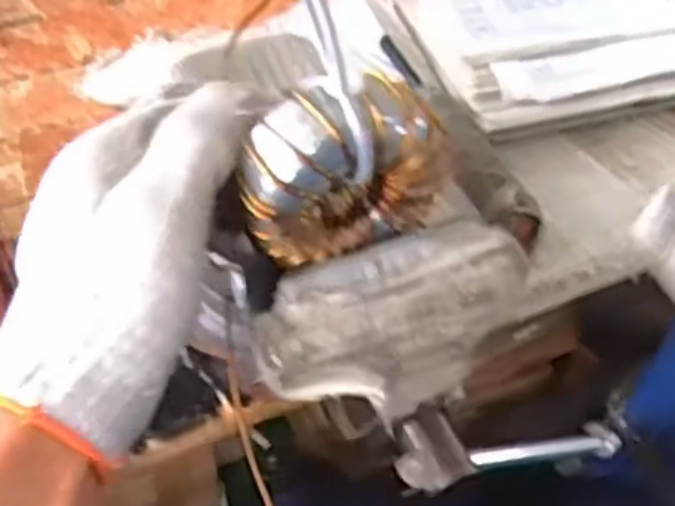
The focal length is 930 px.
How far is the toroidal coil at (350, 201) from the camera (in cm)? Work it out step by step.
Endpoints: (239, 192), (441, 132)
Real span ≈ 7.4 cm
Span in the image = √((441 − 239)² + (192 − 132)²) = 211 px
Distance from the camera = focal length × real span ÷ span in the image = 930 × 7.4 ÷ 211 = 32.6 cm
